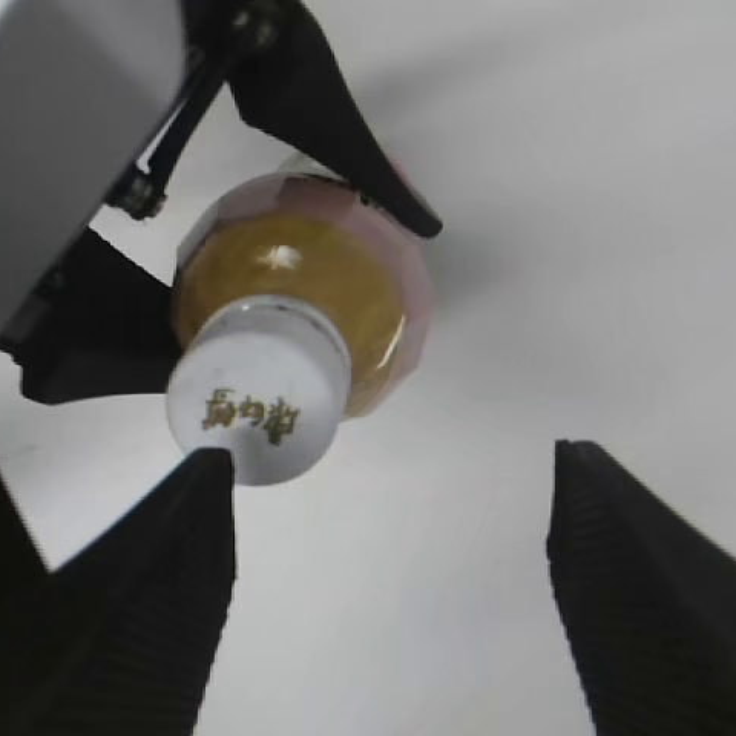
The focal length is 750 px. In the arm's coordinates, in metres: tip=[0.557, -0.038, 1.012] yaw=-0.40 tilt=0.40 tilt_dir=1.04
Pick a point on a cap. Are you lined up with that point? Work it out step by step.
Cap: at (253, 416)
Spot straight below the gripper: (361, 382)
Gap right in the image ≈ -0.024 m
Gap up in the image ≈ 0.013 m (measured in the arm's xy plane; from this camera angle, the point appears below the landing spot)
Image right, in the arm's axes = (cos(yaw), sin(yaw)) = (cos(-0.40), sin(-0.40)) = (0.921, -0.389)
Image up, in the arm's axes = (-sin(yaw), cos(yaw)) = (0.389, 0.921)
Move = gap right · image right + gap up · image up = -0.024 · (0.921, -0.389) + 0.013 · (0.389, 0.921) = (-0.017, 0.021) m
Goal = tip + move = (0.557, -0.038) + (-0.017, 0.021) = (0.540, -0.017) m
Distance to move = √((-0.017)² + 0.021²) = 0.027 m
Lined up (within 0.02 m)? 0.027 ≥ 0.02, so no
